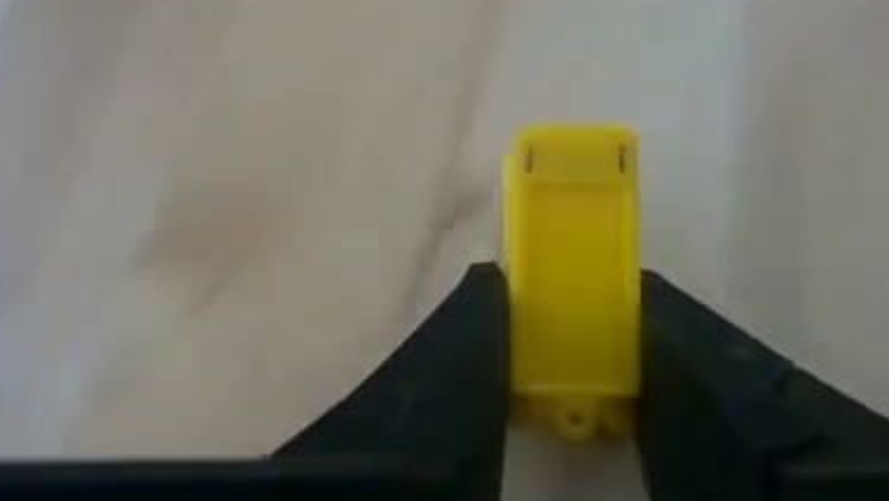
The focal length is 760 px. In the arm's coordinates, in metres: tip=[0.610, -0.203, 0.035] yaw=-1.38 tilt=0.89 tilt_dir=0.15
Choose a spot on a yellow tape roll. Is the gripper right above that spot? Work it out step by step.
Yellow tape roll: pixel (574, 286)
Going straight down, the gripper lands at: (567, 303)
Error right in the picture: about -0.002 m
Error up in the picture: about -0.003 m
Picture right, in the arm's axes = (cos(yaw), sin(yaw)) = (cos(-1.38), sin(-1.38)) = (0.190, -0.982)
Picture up, in the arm's axes = (-sin(yaw), cos(yaw)) = (0.982, 0.190)
Move = error right * picture right + error up * picture up = -0.002 * (0.190, -0.982) + (-0.003) * (0.982, 0.190) = (-0.003, 0.001) m
Target = tip + move = (0.610, -0.203) + (-0.003, 0.001) = (0.607, -0.202) m
Distance to move = sqrt((-0.003)^2 + 0.001^2) = 0.003 m
Lined up (within 0.02 m)? 0.003 < 0.02, so yes
